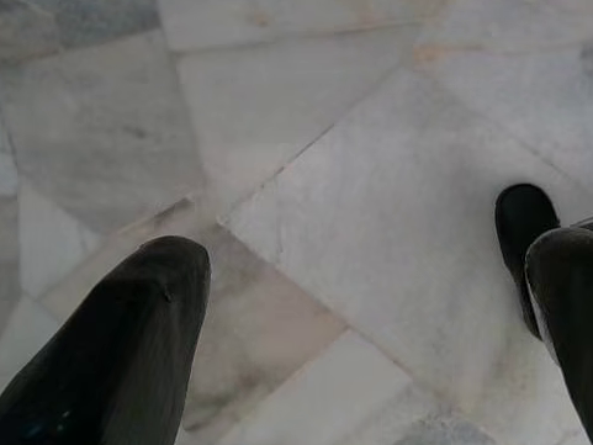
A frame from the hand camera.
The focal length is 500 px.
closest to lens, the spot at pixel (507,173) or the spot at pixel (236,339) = The spot at pixel (507,173).
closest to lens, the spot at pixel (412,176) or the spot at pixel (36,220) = The spot at pixel (412,176).
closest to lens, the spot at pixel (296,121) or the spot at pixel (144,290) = The spot at pixel (144,290).
